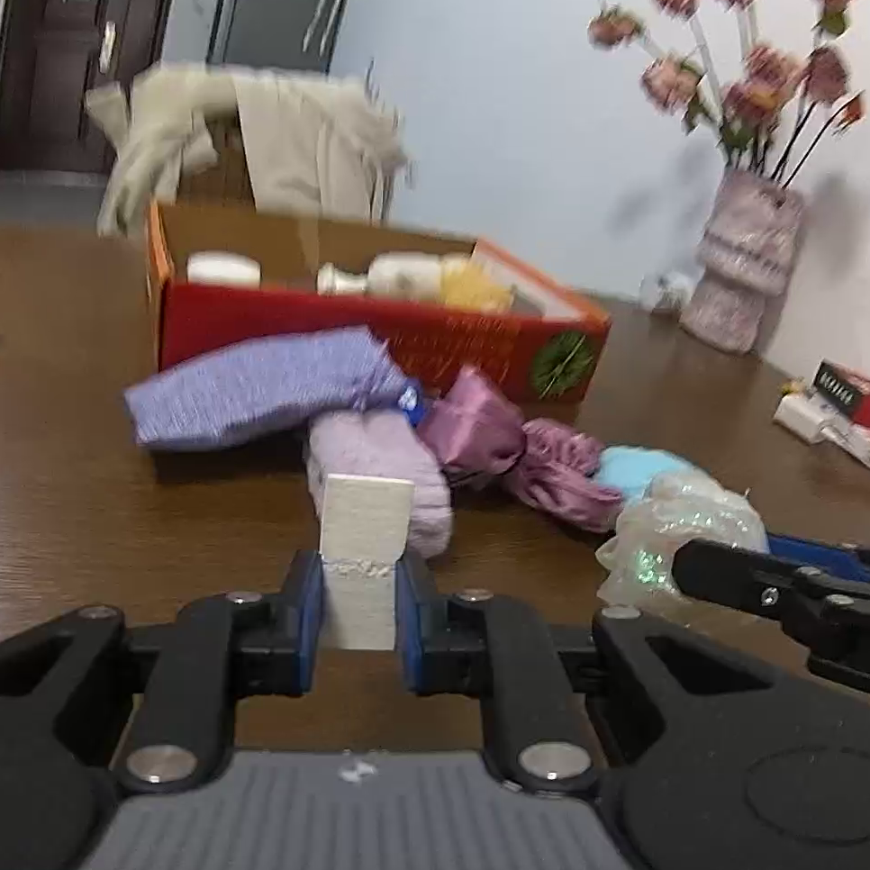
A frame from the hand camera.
Q: Turn the picture a quarter turn clockwise: would the white charger @ <815, 419> be below or above the white sponge block @ <365, 540>?
A: above
B: below
A: B
Q: Would the purple knit pouch @ <266, 387> be cut away before the middle if you cropped the photo bit by bit from its left side?
A: no
B: yes
A: B
Q: Which side edge of the image does the white charger @ <815, 419> fail to be nearer to than the purple knit pouch @ <266, 387>, right or left?
A: right
B: left
A: B
Q: If you cropped rows off the top of the photo one at a time, which of the white sponge block @ <365, 540> or the purple knit pouch @ <266, 387> would disappear first?
A: the white sponge block
B: the purple knit pouch
A: B
